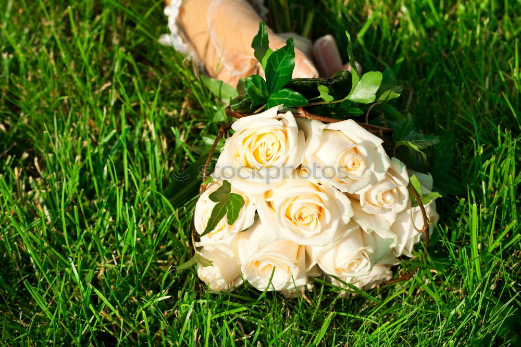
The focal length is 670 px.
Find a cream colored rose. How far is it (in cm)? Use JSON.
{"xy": [261, 151], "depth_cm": 54.4}
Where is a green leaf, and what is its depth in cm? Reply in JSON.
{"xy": [352, 61], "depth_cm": 58.9}
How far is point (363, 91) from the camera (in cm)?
58.8
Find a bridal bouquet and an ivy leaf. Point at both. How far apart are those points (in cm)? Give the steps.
Bridal bouquet: at (313, 181), depth ≈ 55.6 cm
Ivy leaf: at (224, 206), depth ≈ 56.7 cm
Gap in the image plane ≈ 7.7 cm
Depth gap = 56.7 − 55.6 = 1.1 cm
Straight-line distance = √(gap in the image plane² + depth gap²) = √(7.7² + 1.1²) = 7.8 cm
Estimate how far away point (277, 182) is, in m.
0.547
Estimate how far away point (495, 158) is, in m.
0.714
